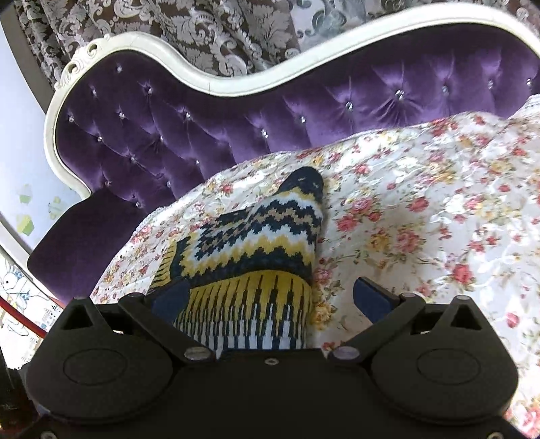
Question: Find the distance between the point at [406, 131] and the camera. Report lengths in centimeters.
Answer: 34.7cm

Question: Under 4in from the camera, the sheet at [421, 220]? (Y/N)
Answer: N

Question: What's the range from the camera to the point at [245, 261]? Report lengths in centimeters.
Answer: 21.7cm

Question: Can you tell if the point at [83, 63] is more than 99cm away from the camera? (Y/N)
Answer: N

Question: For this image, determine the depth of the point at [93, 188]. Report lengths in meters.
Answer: 0.568m

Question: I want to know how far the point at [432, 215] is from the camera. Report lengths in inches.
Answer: 8.9in

